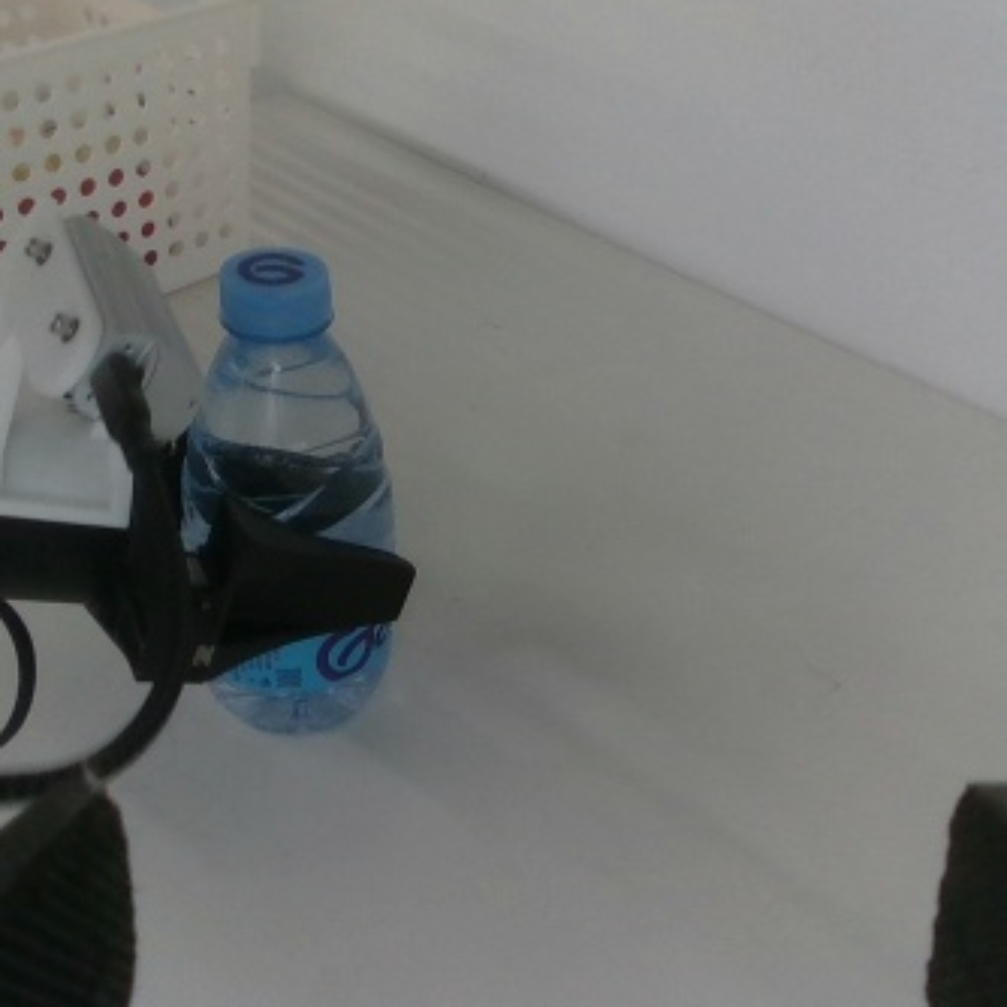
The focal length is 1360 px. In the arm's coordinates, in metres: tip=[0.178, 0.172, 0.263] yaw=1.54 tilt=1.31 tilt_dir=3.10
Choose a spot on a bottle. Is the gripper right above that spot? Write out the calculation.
Bottle: pixel (296, 480)
Where the gripper would land: below the image
Gap right in the image ≈ -0.051 m
Gap up in the image ≈ 0.250 m
Image right, in the arm's axes = (cos(yaw), sin(yaw)) = (cos(1.54), sin(1.54)) = (0.031, 1.000)
Image up, in the arm's axes = (-sin(yaw), cos(yaw)) = (-1.000, 0.031)
Move = gap right × image right + gap up × image up = -0.051 × (0.031, 1.000) + 0.250 × (-1.000, 0.031) = (-0.252, -0.043) m
Goal = tip + move = (0.178, 0.172) + (-0.252, -0.043) = (-0.074, 0.129) m
Distance to move = √((-0.252)² + (-0.043)²) = 0.256 m
Lined up (within 0.02 m)? 0.256 ≥ 0.02, so no
